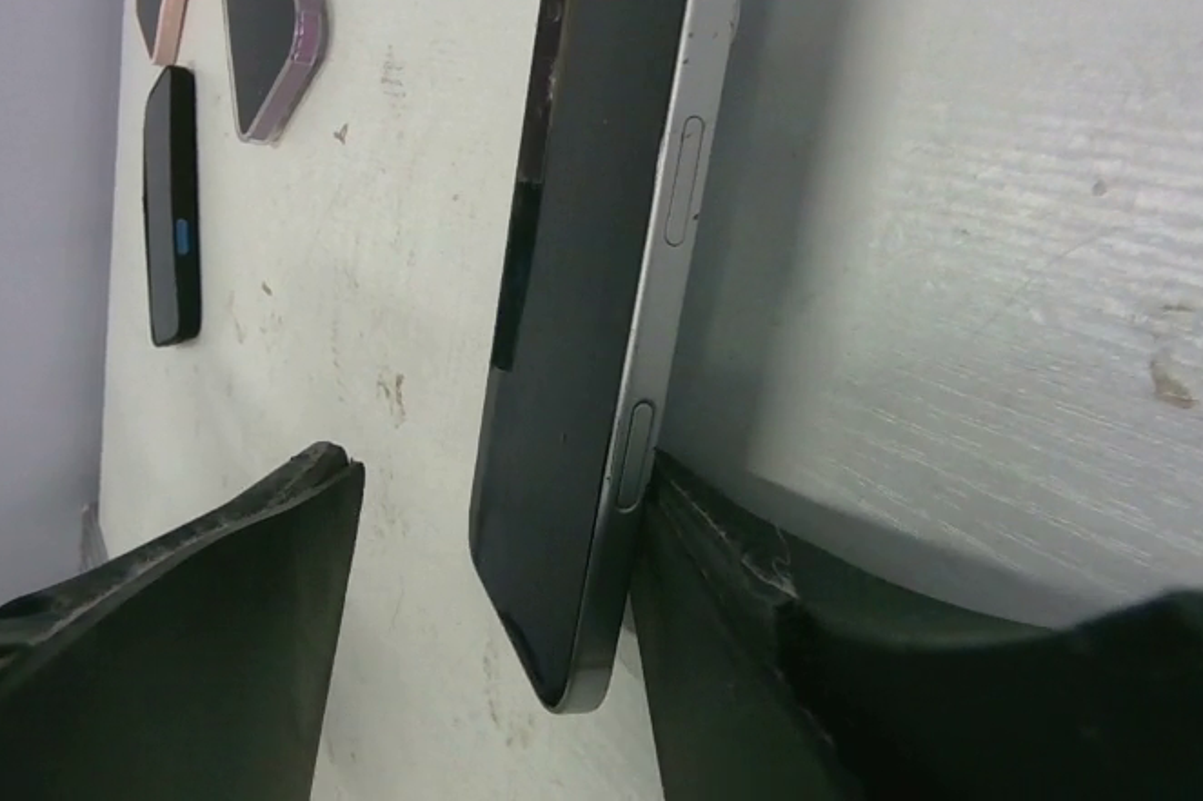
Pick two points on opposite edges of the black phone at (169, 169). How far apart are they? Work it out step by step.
Actual size ≈ 15.0 cm
Opposite edges: (166, 68), (175, 342)
Size in pixels = √((175 - 166)² + (342 - 68)²) = 274 px
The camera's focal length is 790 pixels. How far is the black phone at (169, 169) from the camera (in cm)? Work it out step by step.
Depth = focal length · actual size / size in pixels = 790 · 15.0 / 274 = 43.2 cm
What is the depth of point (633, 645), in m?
0.154
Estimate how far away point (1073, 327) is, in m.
0.094
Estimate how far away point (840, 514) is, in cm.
11.9
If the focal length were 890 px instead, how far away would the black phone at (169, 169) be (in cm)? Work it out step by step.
Depth = focal length · actual size / size in pixels = 890 · 15.0 / 274 = 48.7 cm
